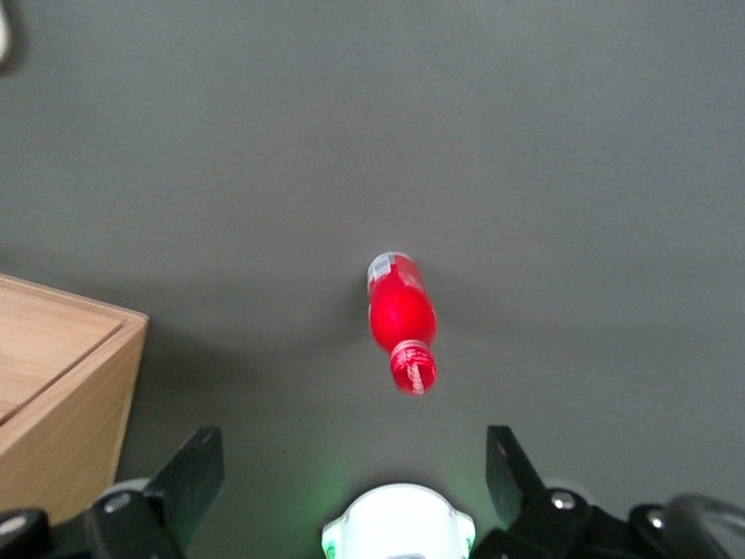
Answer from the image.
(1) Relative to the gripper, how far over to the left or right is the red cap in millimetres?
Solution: 31 mm to the right
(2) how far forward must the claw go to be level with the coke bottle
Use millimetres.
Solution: 176 mm
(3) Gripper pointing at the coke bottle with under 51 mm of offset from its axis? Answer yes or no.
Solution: yes
